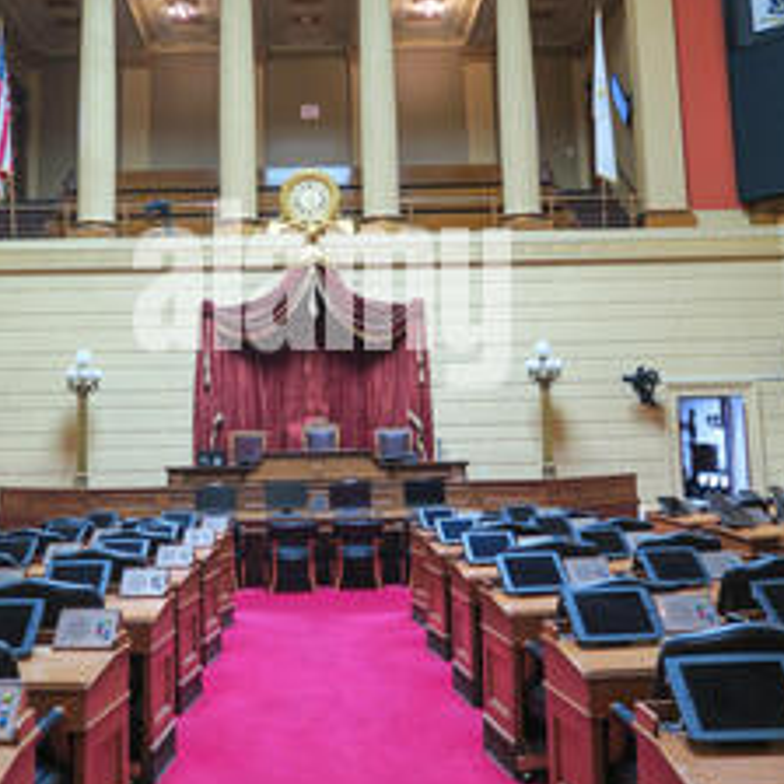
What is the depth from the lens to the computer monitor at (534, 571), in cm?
445.7
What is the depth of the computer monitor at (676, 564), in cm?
454.7
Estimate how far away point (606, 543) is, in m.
5.723
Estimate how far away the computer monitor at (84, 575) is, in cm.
470.7
